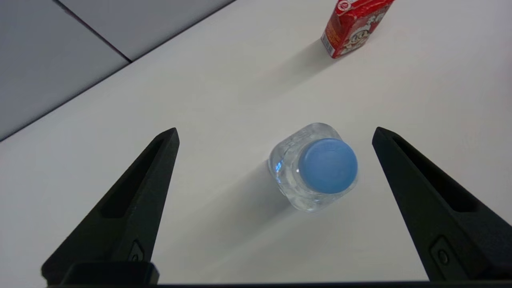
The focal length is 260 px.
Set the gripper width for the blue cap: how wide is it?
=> 0.033 m.
